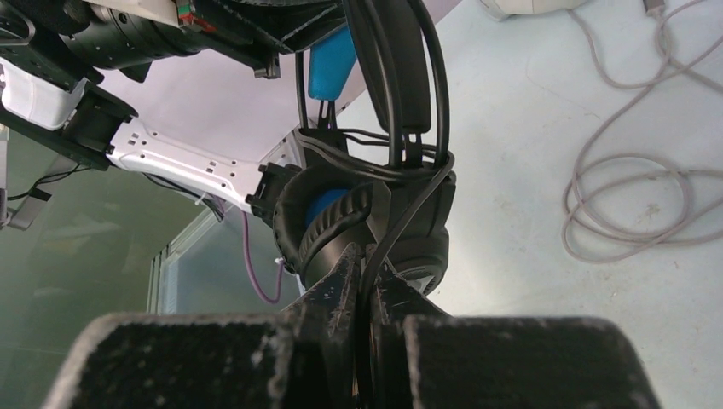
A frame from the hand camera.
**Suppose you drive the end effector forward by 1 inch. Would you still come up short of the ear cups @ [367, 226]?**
Yep

